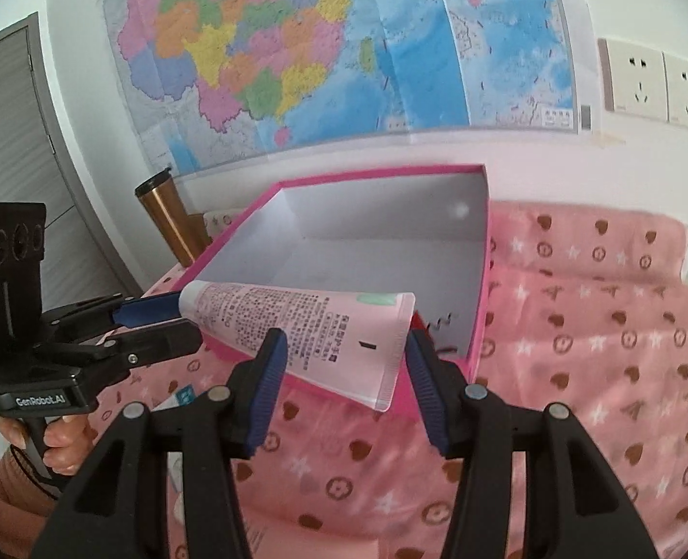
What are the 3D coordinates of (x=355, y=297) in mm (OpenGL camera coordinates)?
(5, -8, -134)

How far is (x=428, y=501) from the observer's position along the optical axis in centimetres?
16.3

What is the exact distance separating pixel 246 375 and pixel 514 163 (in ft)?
1.138

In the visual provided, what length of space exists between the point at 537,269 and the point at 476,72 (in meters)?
0.236

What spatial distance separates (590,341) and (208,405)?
0.967 feet

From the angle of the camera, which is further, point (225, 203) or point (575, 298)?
point (225, 203)

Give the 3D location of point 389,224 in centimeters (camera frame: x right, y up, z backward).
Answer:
(6.1, 7.3, -39.1)

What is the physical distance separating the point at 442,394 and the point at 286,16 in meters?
0.433

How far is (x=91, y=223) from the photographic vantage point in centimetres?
102.2

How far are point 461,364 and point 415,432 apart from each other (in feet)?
0.356

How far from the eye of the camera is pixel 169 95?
447mm

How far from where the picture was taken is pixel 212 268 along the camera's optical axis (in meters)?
0.329

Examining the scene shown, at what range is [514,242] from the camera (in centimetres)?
31.7

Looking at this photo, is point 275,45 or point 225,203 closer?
point 275,45

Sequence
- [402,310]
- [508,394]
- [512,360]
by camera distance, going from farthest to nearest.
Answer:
[512,360], [508,394], [402,310]

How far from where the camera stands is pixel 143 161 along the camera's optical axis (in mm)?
662

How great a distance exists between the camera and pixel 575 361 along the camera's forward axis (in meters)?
0.197

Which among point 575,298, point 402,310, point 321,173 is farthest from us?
point 321,173

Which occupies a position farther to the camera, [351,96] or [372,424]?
[351,96]

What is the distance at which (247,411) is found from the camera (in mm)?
72

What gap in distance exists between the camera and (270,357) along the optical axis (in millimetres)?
97

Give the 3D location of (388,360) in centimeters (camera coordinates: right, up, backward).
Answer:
(1.8, -3.4, -11.9)

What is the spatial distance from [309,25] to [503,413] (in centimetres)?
41.8
